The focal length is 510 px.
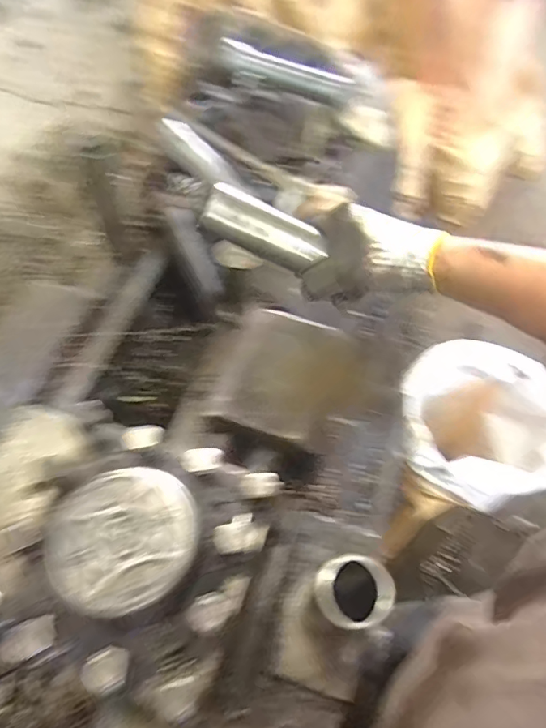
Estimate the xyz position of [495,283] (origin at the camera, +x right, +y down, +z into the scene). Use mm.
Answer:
(179, -65, 409)

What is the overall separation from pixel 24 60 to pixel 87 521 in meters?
2.382

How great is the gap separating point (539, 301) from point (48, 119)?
86.54 inches

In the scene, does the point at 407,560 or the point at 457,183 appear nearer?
the point at 407,560

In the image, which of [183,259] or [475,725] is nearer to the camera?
[475,725]

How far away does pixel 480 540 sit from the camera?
1.363 m

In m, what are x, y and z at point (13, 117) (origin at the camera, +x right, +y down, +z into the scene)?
(-1.059, -1.006, 2.070)

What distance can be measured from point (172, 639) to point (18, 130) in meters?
2.268

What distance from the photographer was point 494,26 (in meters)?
1.608

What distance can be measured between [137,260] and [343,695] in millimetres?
574

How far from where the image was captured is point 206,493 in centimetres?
34.8

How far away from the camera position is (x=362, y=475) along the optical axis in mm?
551

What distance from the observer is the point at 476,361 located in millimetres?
1071

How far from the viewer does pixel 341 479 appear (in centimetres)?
54.3

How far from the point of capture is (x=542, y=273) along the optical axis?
389 mm

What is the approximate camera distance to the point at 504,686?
0.266 metres

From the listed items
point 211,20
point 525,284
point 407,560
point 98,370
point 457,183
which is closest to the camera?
point 525,284

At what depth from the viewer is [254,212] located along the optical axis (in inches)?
17.46

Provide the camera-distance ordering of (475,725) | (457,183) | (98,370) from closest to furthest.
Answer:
(475,725) < (98,370) < (457,183)

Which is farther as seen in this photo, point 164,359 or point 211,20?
point 211,20

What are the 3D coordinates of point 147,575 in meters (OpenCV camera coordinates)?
(-0.072, 0.121, 0.291)

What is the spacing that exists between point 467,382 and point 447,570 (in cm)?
54.5

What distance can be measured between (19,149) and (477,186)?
5.842ft
